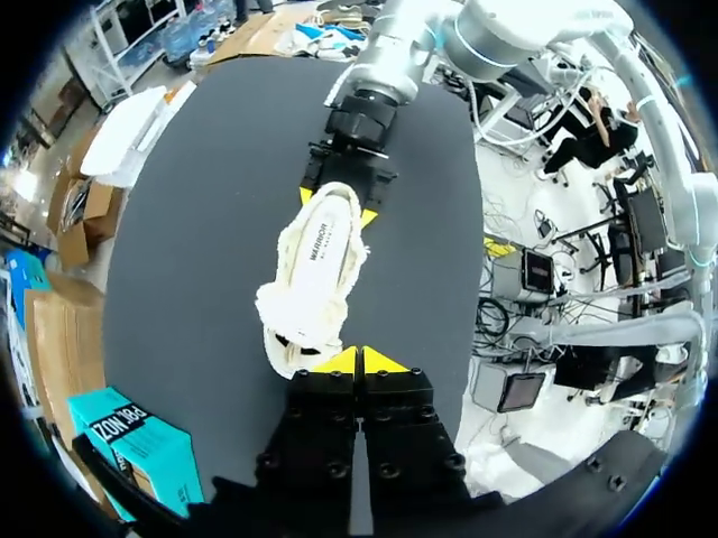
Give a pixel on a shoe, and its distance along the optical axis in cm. x=320, y=263, 30.2 cm
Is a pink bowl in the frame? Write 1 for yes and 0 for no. 0
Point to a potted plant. This image doesn't seem to have a potted plant in it.
